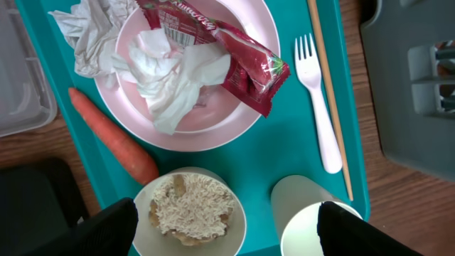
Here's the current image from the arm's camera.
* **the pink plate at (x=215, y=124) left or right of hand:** left
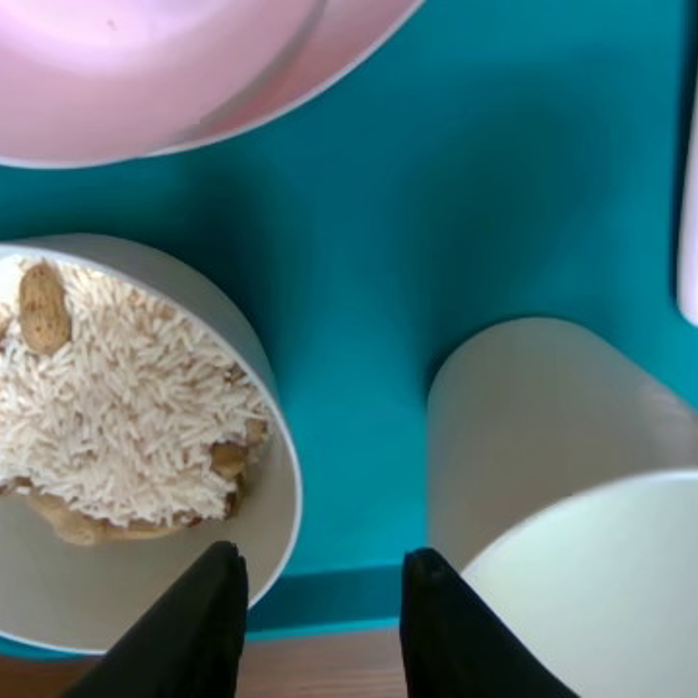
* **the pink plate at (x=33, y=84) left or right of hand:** left
